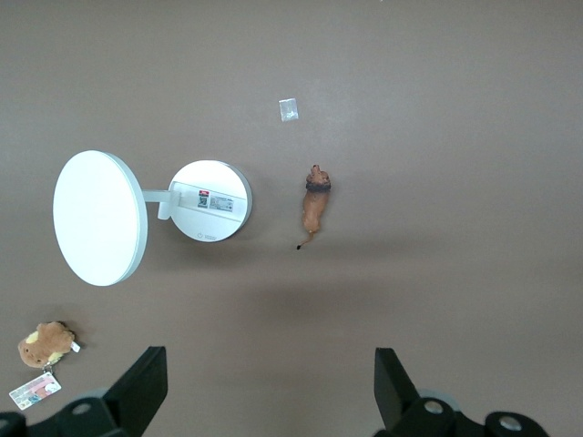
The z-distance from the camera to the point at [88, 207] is 30.6 cm.
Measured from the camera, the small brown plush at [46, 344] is 55.5 cm away.
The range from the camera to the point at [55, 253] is 56.5 cm.
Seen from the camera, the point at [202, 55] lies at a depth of 50.3 cm.
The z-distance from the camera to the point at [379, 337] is 54.9 cm.
